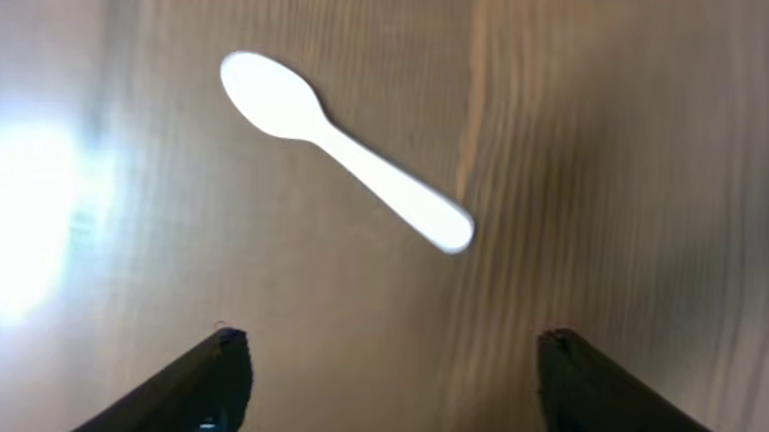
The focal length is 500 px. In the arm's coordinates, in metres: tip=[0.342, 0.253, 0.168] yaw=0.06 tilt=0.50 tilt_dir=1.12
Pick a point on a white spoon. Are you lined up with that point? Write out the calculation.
White spoon: pixel (272, 96)
Spot straight below the gripper: (298, 236)
Gap right in the picture ≈ -0.014 m
Gap up in the picture ≈ 0.074 m
Picture right, in the arm's axes = (cos(yaw), sin(yaw)) = (cos(0.06), sin(0.06)) = (0.998, 0.060)
Picture up, in the arm's axes = (-sin(yaw), cos(yaw)) = (-0.060, 0.998)
Move = gap right × picture right + gap up × picture up = -0.014 × (0.998, 0.060) + 0.074 × (-0.060, 0.998) = (-0.018, 0.073) m
New position = tip + move = (0.342, 0.253) + (-0.018, 0.073) = (0.324, 0.326) m
Length of the move = √((-0.018)² + 0.073²) = 0.075 m
Lined up (within 0.02 m)? 0.075 ≥ 0.02, so no
